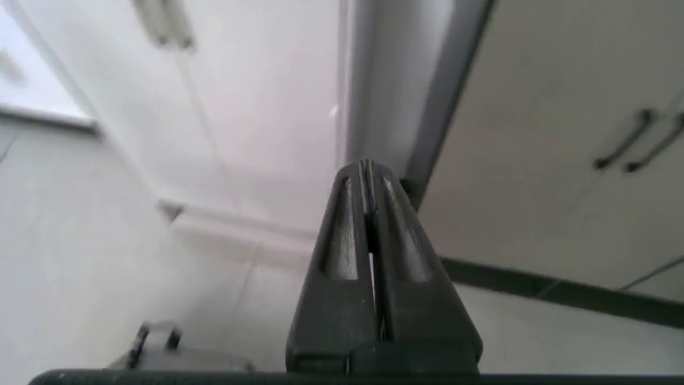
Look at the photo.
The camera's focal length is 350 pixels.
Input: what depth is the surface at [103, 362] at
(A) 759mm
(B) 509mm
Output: A
